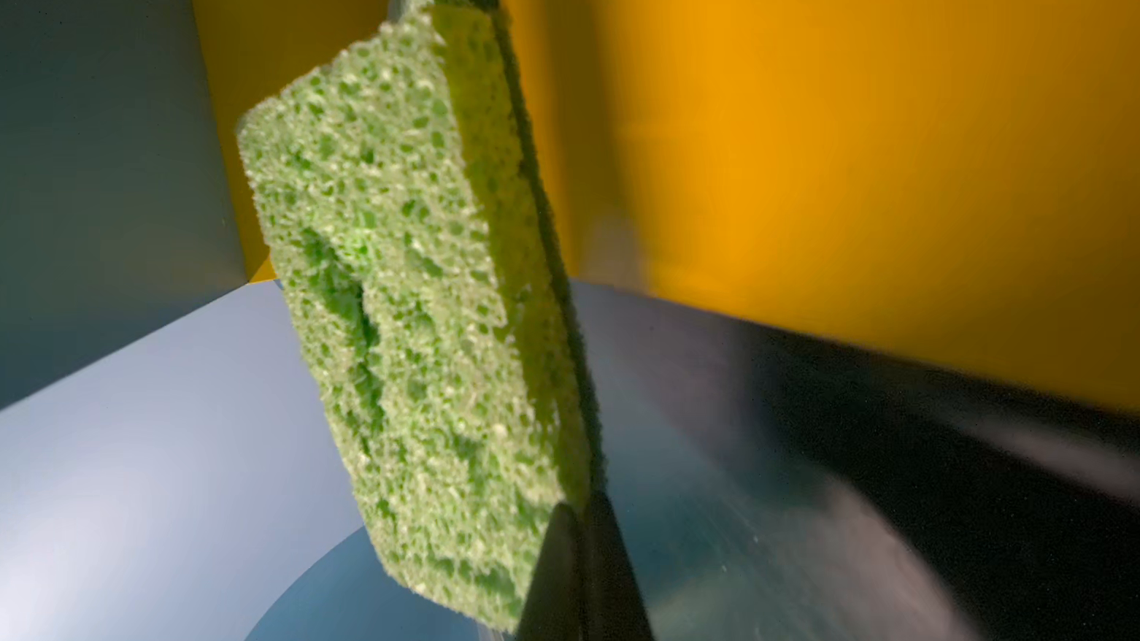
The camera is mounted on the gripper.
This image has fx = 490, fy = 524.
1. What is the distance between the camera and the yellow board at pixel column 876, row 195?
5.5 centimetres.
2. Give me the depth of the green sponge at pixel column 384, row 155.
9.6 centimetres.
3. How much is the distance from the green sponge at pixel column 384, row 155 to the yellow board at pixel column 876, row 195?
8.2 centimetres.
